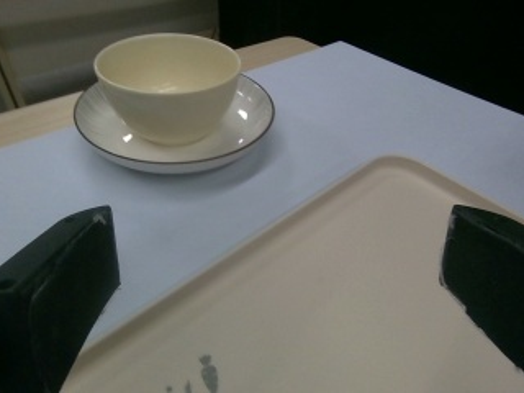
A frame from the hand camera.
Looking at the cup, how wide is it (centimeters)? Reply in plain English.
Around 10.3cm across.
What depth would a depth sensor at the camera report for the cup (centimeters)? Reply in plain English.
Roughly 35.4cm from the viewpoint.
